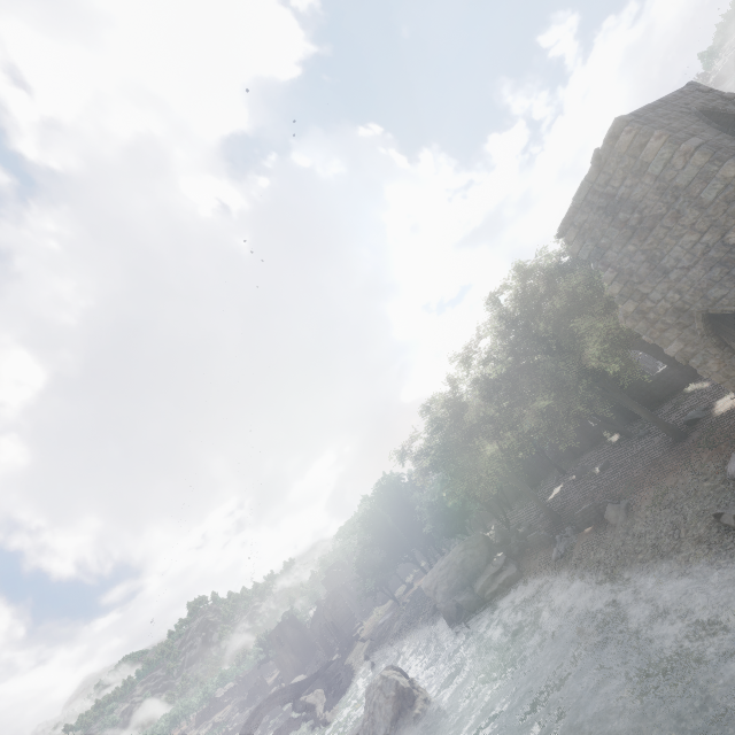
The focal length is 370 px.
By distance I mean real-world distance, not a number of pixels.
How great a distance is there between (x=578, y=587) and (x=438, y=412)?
41.2 ft

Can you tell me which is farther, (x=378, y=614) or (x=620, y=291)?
(x=378, y=614)

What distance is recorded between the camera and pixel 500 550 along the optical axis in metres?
29.1

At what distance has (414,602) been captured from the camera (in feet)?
140

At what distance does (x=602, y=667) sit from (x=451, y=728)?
1082cm

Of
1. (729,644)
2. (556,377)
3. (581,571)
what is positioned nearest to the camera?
(729,644)

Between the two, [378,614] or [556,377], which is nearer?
[556,377]

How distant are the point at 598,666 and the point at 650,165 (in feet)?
56.8

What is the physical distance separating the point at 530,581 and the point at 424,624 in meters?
16.5

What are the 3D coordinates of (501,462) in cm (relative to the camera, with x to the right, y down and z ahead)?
(874, 619, 2400)

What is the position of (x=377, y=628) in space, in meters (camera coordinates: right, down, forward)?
(1.31, 34.97, 49.19)

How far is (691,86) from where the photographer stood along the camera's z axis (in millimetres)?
13680

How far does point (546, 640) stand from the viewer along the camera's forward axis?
17.5m

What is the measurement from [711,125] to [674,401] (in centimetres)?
2026

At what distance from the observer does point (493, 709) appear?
17.5 m

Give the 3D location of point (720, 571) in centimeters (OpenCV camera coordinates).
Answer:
(1107, 639, 1152)

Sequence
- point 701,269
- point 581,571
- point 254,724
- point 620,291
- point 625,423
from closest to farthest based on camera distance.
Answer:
1. point 701,269
2. point 620,291
3. point 581,571
4. point 625,423
5. point 254,724

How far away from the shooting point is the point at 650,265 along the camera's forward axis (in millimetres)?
12930

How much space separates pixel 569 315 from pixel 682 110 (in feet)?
31.9

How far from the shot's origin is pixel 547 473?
42.9m

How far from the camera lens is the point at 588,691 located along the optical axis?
1299 centimetres

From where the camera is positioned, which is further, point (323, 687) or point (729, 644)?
point (323, 687)

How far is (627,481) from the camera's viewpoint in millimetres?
19625
